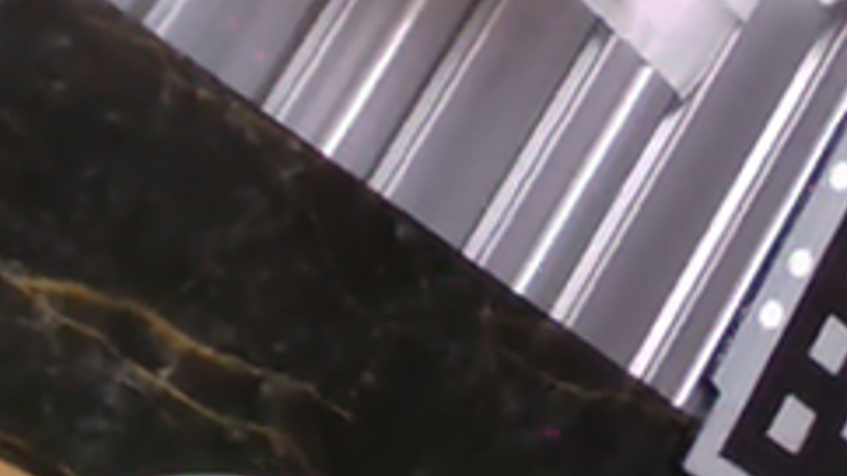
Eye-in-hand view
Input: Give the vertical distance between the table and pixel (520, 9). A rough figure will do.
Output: It's 0.00 m up.
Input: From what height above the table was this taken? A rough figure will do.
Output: The camera is at 0.42 m.
